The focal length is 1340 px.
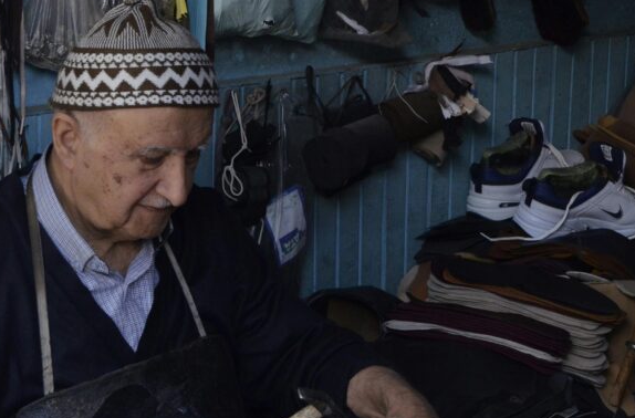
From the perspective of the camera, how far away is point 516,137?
14.9 feet

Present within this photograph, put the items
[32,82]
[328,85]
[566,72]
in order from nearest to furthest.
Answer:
[32,82]
[328,85]
[566,72]

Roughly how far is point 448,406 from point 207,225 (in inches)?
45.2

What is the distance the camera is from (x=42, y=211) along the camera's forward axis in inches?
93.7

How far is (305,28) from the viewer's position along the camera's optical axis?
3871 millimetres

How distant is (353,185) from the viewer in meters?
4.24

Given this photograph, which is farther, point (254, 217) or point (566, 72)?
point (566, 72)

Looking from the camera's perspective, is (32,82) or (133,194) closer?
(133,194)

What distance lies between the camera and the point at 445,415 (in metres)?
3.50

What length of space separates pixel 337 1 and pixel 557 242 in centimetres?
103

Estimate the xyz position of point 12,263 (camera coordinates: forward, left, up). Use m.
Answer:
(2.31, 0.53, -0.09)

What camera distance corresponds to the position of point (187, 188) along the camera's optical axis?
238cm

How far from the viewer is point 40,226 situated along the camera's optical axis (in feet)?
7.79

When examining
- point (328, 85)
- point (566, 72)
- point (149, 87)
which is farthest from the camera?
point (566, 72)

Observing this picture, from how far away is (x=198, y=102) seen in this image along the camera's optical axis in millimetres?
2342

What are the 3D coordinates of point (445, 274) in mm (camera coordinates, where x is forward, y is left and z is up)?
(4017, -381, -197)

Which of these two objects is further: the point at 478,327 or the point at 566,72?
the point at 566,72

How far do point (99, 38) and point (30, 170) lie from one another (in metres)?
0.31

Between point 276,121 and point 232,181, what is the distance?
29cm

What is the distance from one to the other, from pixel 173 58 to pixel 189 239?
0.45m

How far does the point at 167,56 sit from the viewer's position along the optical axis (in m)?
2.31

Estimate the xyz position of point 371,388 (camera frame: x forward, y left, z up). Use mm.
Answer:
(2537, -101, -340)

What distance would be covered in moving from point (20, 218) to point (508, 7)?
2.71 metres
